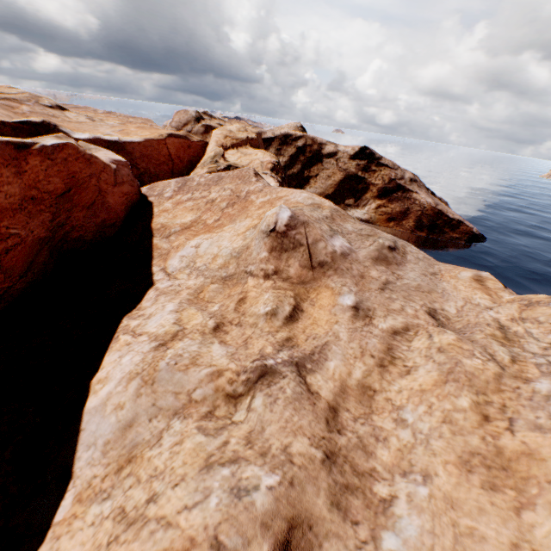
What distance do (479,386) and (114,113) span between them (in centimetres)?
7292

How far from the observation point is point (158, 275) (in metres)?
14.8

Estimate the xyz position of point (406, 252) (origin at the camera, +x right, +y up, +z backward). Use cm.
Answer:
(669, 116, -1405)

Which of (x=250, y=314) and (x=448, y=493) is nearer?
(x=448, y=493)

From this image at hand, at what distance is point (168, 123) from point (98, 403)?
52.5m

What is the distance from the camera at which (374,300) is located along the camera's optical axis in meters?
11.5

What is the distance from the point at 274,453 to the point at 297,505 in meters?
1.18

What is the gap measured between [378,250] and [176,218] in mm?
13231

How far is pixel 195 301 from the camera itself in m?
12.9

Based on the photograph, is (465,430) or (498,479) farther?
(465,430)

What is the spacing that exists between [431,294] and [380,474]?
7.87m

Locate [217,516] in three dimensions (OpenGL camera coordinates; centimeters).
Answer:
(-117, -488, -557)

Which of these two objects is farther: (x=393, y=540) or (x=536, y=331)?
(x=536, y=331)

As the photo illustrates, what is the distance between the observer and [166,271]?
49.7ft

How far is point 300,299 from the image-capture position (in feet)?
38.4

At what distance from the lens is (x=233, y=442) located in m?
7.20

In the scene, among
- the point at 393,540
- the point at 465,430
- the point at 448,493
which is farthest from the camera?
the point at 465,430

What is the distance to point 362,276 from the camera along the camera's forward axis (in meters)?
12.2

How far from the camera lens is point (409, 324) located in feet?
34.8

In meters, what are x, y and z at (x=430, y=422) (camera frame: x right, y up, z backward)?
(4.28, -4.04, -7.58)

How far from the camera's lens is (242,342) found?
1035 centimetres

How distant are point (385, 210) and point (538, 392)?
118 ft

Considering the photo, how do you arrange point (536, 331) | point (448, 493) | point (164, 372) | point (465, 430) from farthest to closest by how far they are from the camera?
1. point (536, 331)
2. point (164, 372)
3. point (465, 430)
4. point (448, 493)
